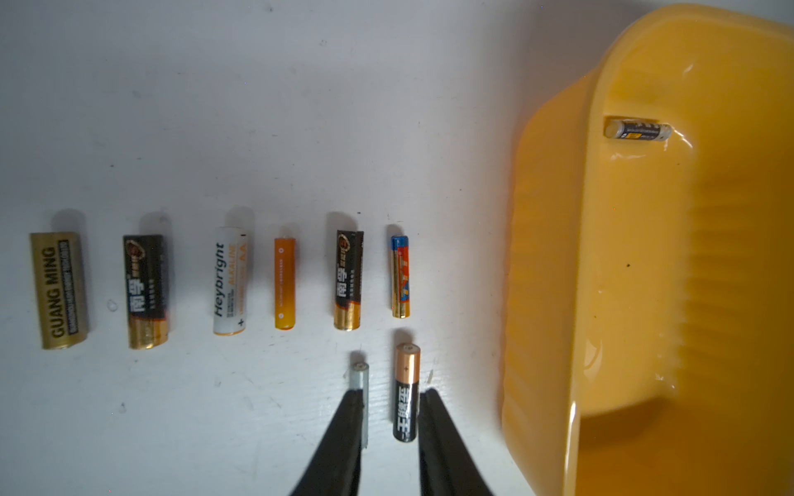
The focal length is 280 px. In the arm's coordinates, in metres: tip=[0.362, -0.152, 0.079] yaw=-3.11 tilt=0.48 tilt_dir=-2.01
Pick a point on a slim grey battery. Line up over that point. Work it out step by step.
Slim grey battery: pixel (359, 369)
Going straight down, the gripper lands at: (368, 332)
Error right in the image ≈ -0.007 m
Error up in the image ≈ -0.016 m
Image right, in the arm's axes = (cos(yaw), sin(yaw)) = (cos(-3.11), sin(-3.11)) = (-1.000, -0.032)
Image up, in the arm's axes = (-sin(yaw), cos(yaw)) = (0.032, -1.000)
Move = error right · image right + error up · image up = -0.007 · (-1.000, -0.032) + (-0.016) · (0.032, -1.000) = (0.006, 0.016) m
Target = tip + move = (0.362, -0.152) + (0.006, 0.016) = (0.368, -0.136) m
Length of the move = √(0.006² + 0.016²) = 0.017 m
Lined up before the move (within 0.02 m)? 0.017 < 0.02, so yes
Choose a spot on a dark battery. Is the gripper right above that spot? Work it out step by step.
Dark battery: pixel (406, 358)
Going straight down, the gripper lands at: (368, 332)
Error right in the image ≈ 0.019 m
Error up in the image ≈ -0.011 m
Image right, in the arm's axes = (cos(yaw), sin(yaw)) = (cos(-3.11), sin(-3.11)) = (-1.000, -0.032)
Image up, in the arm's axes = (-sin(yaw), cos(yaw)) = (0.032, -1.000)
Move = error right · image right + error up · image up = 0.019 · (-1.000, -0.032) + (-0.011) · (0.032, -1.000) = (-0.019, 0.010) m
Target = tip + move = (0.362, -0.152) + (-0.019, 0.010) = (0.343, -0.142) m
Length of the move = √((-0.019)² + 0.010²) = 0.021 m
Lined up (within 0.02 m)? 0.021 ≥ 0.02, so no
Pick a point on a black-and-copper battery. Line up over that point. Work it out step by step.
Black-and-copper battery: pixel (144, 249)
Going straight down, the gripper lands at: (368, 332)
Error right in the image ≈ -0.102 m
Error up in the image ≈ 0.048 m
Image right, in the arm's axes = (cos(yaw), sin(yaw)) = (cos(-3.11), sin(-3.11)) = (-1.000, -0.032)
Image up, in the arm's axes = (-sin(yaw), cos(yaw)) = (0.032, -1.000)
Move = error right · image right + error up · image up = -0.102 · (-1.000, -0.032) + 0.048 · (0.032, -1.000) = (0.104, -0.045) m
Target = tip + move = (0.362, -0.152) + (0.104, -0.045) = (0.466, -0.197) m
Length of the move = √(0.104² + (-0.045)²) = 0.113 m
Lined up before the move (within 0.02 m)? 0.113 ≥ 0.02, so no
